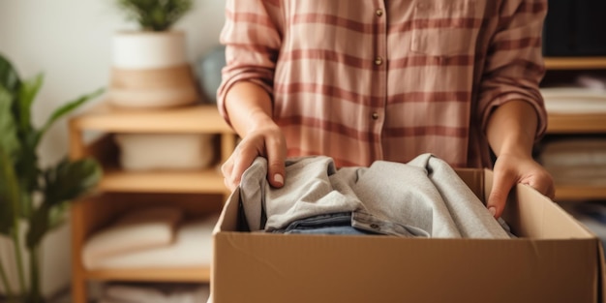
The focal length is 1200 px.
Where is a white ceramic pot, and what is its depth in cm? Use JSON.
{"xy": [151, 71], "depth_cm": 300.8}
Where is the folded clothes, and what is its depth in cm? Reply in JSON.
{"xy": [369, 198], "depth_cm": 171.7}
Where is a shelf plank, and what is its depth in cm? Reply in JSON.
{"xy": [152, 120], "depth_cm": 295.7}
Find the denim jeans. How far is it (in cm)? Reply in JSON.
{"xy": [324, 226], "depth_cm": 163.4}
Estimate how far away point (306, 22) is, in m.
1.98
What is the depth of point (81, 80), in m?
3.30
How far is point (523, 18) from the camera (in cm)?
200.7
